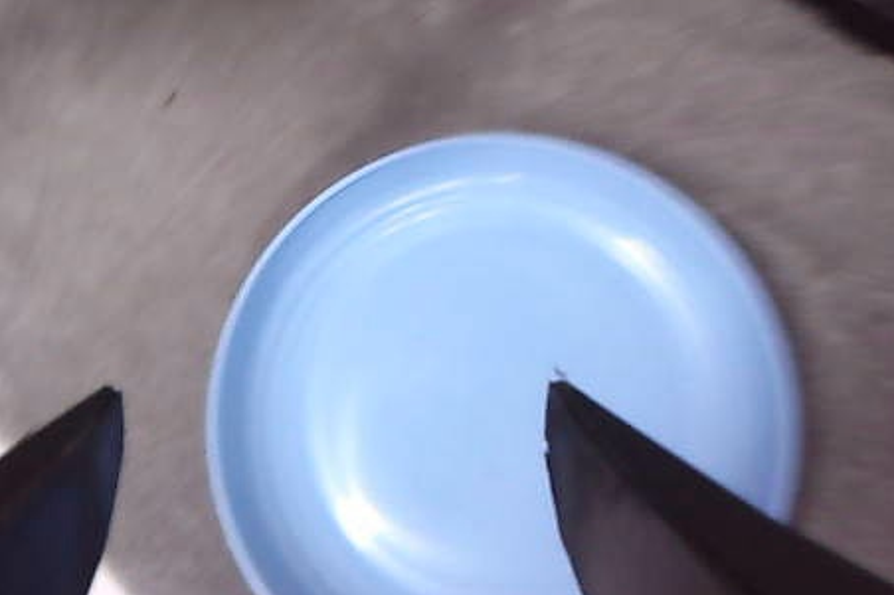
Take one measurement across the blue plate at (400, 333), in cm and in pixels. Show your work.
Physical span ~ 19.9 cm
Opposite edges: (208, 406), (798, 406)
Span in pixels = 798 - 208 = 590 px
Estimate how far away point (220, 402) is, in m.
0.331
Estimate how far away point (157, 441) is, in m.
0.357
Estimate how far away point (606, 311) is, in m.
0.325
